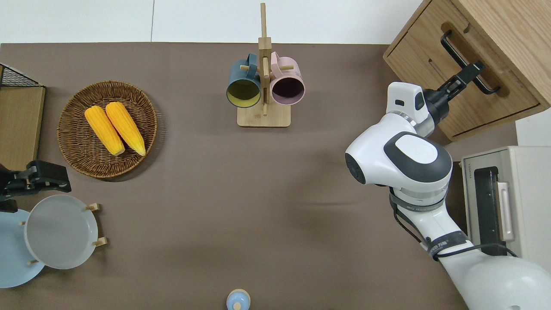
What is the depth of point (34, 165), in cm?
42.9
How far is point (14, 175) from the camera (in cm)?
42.2
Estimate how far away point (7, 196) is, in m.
0.43
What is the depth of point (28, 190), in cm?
44.6
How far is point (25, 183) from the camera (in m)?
0.43
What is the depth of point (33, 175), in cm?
42.5
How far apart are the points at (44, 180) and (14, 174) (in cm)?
3.5
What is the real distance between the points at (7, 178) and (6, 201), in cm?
12.7
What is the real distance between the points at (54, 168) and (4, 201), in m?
0.12
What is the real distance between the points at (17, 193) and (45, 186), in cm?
3.6
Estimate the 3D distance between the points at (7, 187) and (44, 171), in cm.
4.9
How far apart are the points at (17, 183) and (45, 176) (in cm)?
3.4
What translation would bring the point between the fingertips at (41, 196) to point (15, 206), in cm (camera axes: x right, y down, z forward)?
-3.8, 1.6, -0.8
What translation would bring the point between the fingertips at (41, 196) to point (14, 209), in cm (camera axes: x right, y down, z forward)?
-3.6, 2.0, -1.2
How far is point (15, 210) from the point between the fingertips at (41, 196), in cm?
4.3
